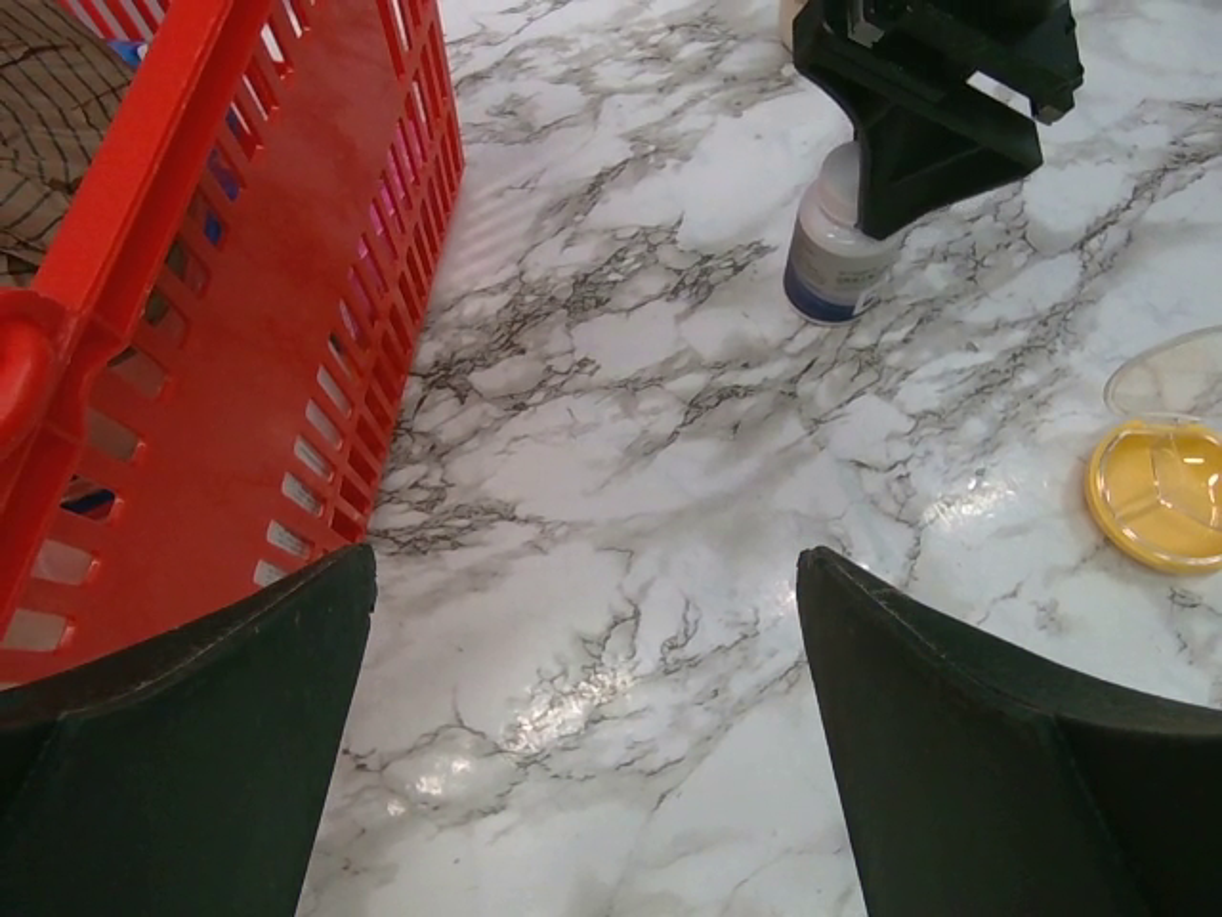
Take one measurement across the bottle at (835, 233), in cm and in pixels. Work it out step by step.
True size ~ 4.7 cm
Opposite edges: (797, 225), (897, 247)
Size in pixels = sqrt((897 - 797)**2 + (247 - 225)**2) = 102 px
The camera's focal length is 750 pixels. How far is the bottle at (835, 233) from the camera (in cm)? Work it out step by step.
Depth = focal length * true size / size in pixels = 750 * 4.7 / 102 = 34.6 cm
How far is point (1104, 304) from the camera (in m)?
0.39
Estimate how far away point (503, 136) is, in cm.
46.5
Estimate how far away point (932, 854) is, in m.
0.09
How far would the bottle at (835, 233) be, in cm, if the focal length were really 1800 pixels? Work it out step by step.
Depth = focal length * true size / size in pixels = 1800 * 4.7 / 102 = 82.9 cm
